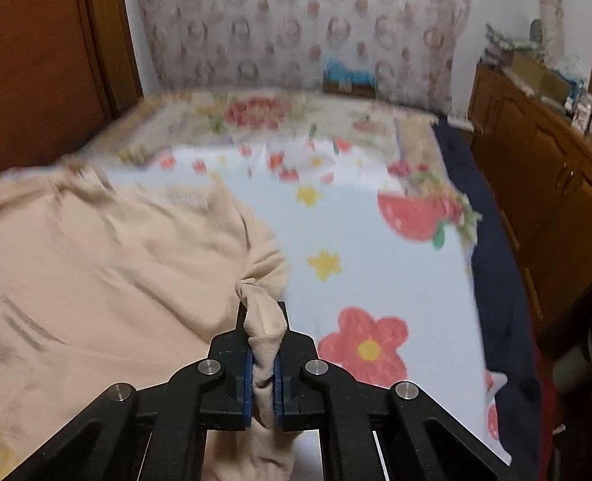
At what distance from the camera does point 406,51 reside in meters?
1.399

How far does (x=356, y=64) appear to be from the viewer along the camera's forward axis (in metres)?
1.542

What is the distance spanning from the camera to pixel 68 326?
149 mm

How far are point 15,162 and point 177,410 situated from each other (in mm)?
1121

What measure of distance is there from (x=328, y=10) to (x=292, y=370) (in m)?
1.888

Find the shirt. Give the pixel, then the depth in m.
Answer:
(73,273), 0.173 m

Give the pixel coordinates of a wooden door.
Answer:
(17, 38)

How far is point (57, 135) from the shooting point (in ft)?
2.620

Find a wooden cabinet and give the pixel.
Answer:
(555, 197)

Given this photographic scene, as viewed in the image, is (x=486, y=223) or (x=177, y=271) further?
(x=486, y=223)

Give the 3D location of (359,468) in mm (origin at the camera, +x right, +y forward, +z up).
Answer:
(15, 47, -47)

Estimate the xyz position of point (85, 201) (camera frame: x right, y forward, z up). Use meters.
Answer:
(-0.199, 0.225, 0.038)

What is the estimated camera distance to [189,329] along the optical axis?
15.7cm

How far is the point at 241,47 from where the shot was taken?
155.9cm

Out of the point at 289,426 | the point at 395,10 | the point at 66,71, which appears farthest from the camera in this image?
the point at 395,10

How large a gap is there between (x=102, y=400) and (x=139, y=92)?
2.319 m

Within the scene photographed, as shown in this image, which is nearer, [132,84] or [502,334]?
[502,334]

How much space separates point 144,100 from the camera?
1.079m

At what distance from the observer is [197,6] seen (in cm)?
136.2

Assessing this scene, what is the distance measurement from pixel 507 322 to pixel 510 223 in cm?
108.0
